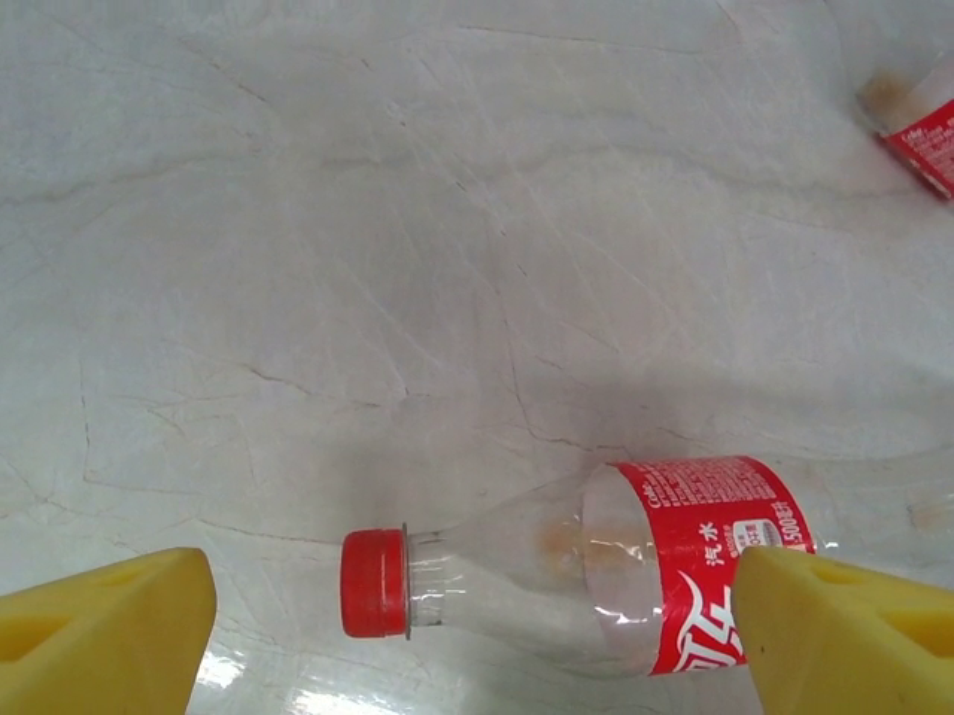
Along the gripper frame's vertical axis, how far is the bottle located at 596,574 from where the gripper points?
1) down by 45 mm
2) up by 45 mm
1)
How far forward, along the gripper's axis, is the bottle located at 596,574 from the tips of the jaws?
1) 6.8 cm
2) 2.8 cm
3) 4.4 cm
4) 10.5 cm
3)
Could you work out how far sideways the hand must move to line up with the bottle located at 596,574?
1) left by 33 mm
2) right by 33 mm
2)
